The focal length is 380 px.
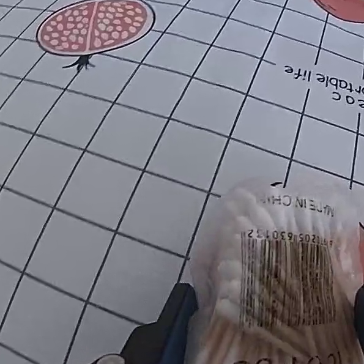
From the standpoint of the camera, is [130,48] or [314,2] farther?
[314,2]

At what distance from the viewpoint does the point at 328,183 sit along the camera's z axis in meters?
0.154

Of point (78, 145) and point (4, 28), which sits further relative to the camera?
point (4, 28)

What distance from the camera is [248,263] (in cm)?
10.0

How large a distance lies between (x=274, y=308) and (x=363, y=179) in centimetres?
9.1

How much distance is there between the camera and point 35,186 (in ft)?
0.502

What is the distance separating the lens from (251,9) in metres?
0.219

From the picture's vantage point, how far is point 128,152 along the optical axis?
0.531ft

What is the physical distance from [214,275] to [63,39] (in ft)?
0.545

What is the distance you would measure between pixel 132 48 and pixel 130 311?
0.137 m

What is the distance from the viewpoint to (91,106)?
17.5 centimetres

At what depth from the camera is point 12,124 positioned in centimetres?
17.0

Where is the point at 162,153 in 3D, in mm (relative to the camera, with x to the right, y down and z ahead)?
(-9, -12, 162)

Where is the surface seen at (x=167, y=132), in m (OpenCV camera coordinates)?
(-0.007, -0.022, 0.167)

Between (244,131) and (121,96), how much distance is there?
6.2 centimetres

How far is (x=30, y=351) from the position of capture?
0.119 meters
